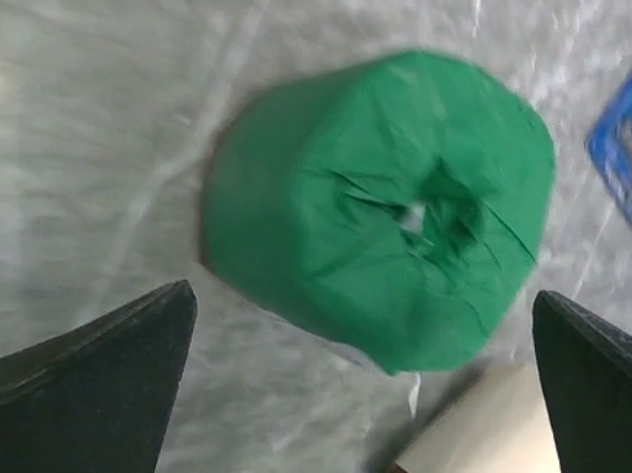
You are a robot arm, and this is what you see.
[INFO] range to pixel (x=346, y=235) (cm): 19
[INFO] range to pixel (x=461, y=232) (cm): 22
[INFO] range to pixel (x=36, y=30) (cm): 24
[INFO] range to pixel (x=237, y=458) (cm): 30
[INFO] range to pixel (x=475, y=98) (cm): 20
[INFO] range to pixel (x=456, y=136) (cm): 20
